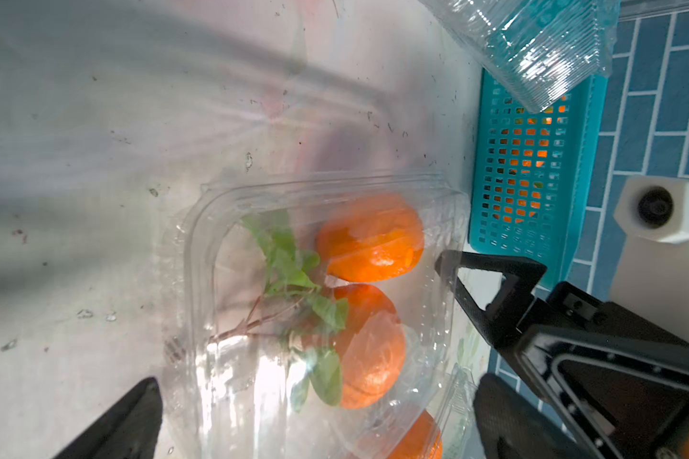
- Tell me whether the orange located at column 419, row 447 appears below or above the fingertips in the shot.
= below
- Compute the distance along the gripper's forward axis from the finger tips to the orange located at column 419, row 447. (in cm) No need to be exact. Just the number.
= 9
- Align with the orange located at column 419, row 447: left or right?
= right
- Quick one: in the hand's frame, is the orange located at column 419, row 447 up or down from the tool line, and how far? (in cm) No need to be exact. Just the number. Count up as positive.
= -22
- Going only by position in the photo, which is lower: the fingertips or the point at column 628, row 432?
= the point at column 628, row 432
